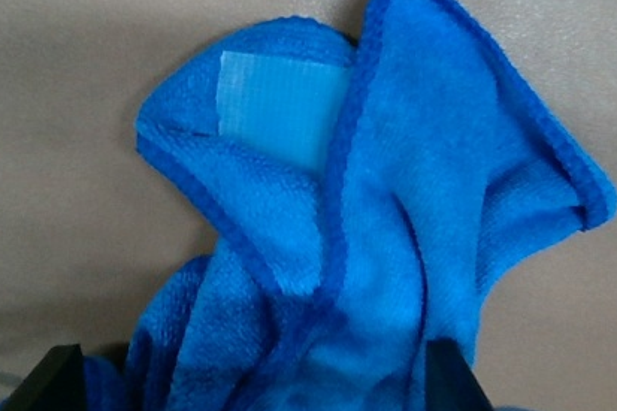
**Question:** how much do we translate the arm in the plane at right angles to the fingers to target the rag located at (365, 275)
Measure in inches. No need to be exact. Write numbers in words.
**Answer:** one inch to the right, one inch up

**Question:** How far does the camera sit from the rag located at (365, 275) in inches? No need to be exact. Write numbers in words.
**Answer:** six inches

